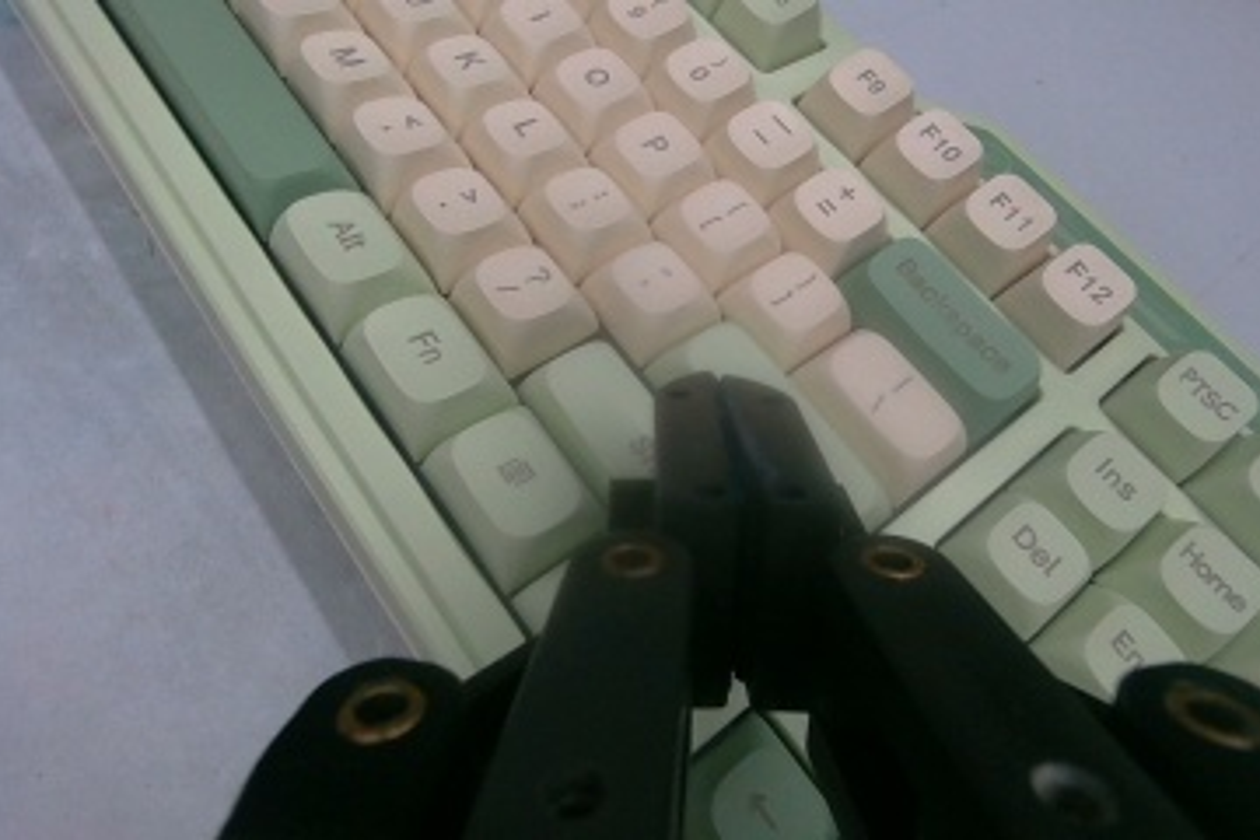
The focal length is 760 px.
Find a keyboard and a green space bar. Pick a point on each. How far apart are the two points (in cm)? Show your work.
Keyboard: at (512, 208), depth ≈ 13.1 cm
Green space bar: at (253, 131), depth ≈ 12.3 cm
Difference across the image ≈ 4.2 cm
Depth difference = 13.1 - 12.3 = 0.8 cm
Straight-line distance = √(difference across the image² + depth difference²) = √(4.2² + 0.8²) = 4.3 cm
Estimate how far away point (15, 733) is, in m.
0.10
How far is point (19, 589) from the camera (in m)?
0.11
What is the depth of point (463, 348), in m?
0.11
